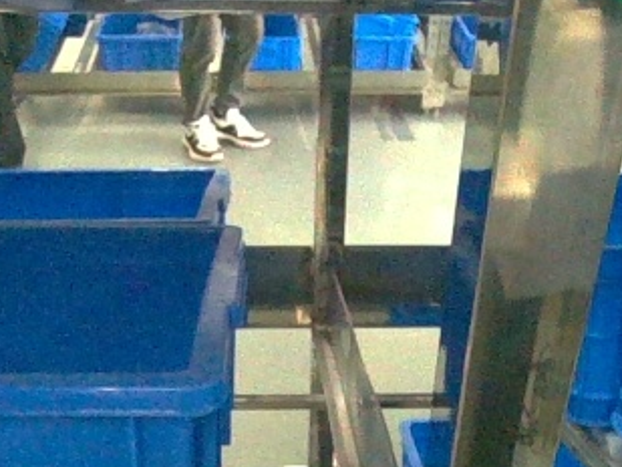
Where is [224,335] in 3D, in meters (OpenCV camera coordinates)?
(-0.046, 0.054, 0.428)

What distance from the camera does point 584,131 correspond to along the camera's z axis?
23.5 centimetres

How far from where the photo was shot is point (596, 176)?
0.241m

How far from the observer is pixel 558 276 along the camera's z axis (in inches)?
10.04

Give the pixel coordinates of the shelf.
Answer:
[522, 341]

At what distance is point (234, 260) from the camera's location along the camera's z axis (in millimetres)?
586

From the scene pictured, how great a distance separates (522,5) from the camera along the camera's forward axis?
21.9 centimetres

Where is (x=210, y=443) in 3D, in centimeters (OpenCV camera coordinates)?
(-5.1, 10.8, 40.7)

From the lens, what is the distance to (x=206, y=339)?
41.8cm

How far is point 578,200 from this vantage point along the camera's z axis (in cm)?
24.4

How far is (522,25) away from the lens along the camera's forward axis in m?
0.222
